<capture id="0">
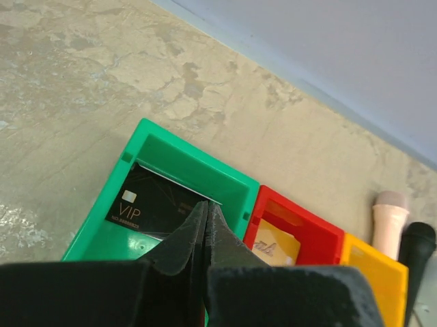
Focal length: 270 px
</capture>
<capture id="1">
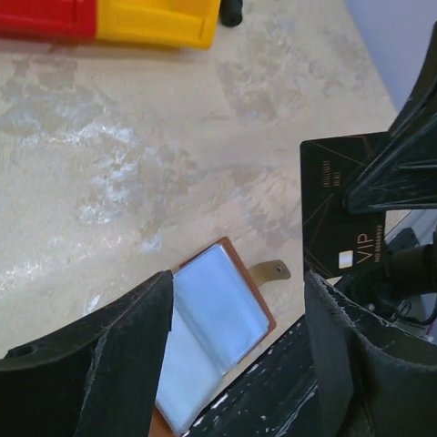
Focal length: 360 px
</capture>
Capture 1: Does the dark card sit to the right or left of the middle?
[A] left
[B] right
[B] right
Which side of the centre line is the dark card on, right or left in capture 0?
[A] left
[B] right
[A] left
